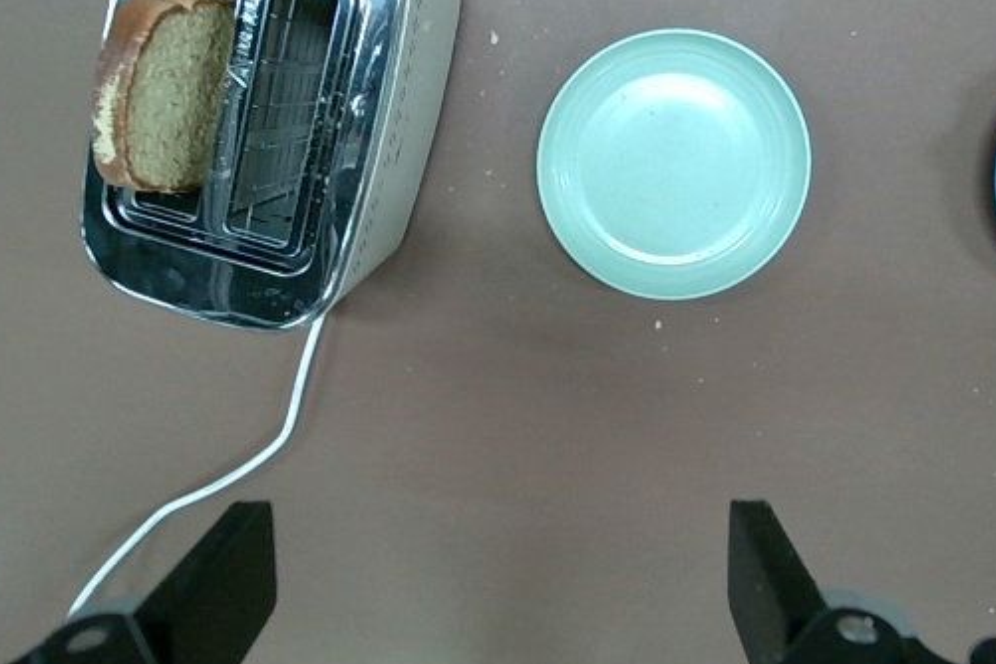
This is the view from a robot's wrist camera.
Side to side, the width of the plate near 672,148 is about 0.198 m.
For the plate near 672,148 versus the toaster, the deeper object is the plate.
